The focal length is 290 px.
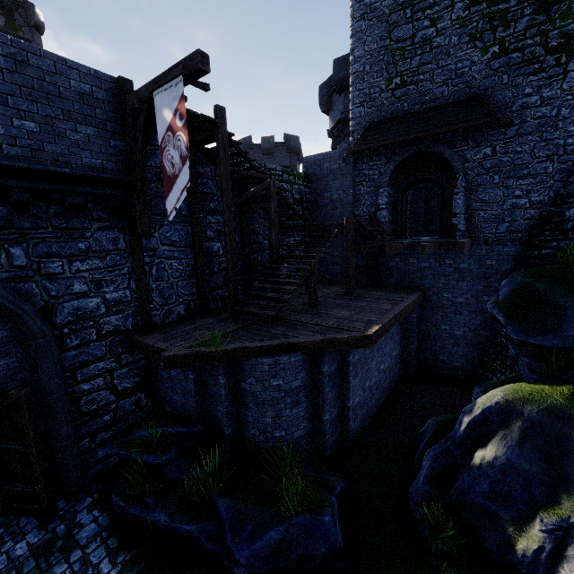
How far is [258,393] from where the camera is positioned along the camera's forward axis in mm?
7551

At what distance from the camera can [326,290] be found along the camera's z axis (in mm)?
14211

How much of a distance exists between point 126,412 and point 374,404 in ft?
27.7

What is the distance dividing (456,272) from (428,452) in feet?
27.1

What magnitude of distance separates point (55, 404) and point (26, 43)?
8.14 meters

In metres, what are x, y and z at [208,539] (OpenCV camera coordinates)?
(-1.60, 5.16, 5.87)

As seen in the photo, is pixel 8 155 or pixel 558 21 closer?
pixel 8 155

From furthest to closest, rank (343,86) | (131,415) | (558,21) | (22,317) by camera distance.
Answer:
(343,86)
(558,21)
(131,415)
(22,317)

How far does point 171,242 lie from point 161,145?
11.9ft

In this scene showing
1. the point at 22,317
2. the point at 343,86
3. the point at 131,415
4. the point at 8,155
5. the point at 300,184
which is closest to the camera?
the point at 8,155

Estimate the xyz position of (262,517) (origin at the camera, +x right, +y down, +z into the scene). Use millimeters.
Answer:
(-496, 4646, 5773)

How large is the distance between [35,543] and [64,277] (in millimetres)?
6186

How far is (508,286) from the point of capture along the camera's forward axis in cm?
887

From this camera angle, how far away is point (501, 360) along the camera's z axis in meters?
11.1

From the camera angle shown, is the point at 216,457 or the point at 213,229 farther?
the point at 213,229

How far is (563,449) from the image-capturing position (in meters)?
5.52

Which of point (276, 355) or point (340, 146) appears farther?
point (340, 146)

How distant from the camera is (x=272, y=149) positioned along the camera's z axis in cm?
3145

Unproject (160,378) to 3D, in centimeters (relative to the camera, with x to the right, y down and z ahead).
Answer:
(-398, 286, 901)

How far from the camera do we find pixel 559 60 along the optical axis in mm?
9750

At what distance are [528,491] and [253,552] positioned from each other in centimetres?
545

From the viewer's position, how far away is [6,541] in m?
6.71

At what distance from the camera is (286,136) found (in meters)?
31.4
